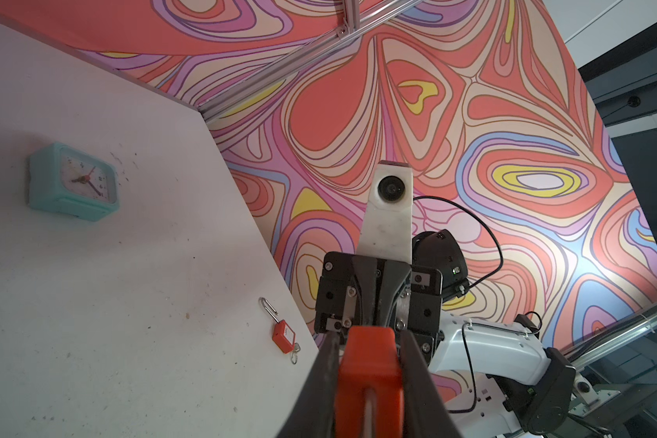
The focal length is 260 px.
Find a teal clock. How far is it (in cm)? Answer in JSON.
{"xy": [74, 180], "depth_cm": 27.0}
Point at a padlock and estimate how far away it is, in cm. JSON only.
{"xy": [283, 335], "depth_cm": 51.3}
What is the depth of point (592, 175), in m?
0.71
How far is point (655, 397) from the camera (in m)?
0.58
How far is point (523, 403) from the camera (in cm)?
36.3
